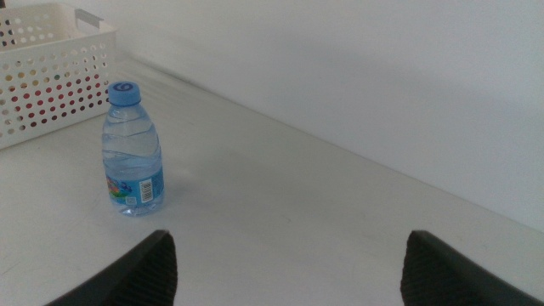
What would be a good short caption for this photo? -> Water bottle beside a white basket
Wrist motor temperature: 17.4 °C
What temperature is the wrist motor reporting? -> The wrist motor is reporting 17.4 °C.
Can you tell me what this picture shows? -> A clear plastic water bottle with a blue cap stands on a pale surface near a white basket with holes, with two dark gripper fingers at the bottom edge.
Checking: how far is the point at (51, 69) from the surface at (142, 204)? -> 24.8 cm.
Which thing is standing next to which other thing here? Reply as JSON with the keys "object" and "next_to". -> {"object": "water bottle", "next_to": "white basket"}
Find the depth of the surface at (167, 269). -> 11.0 cm.
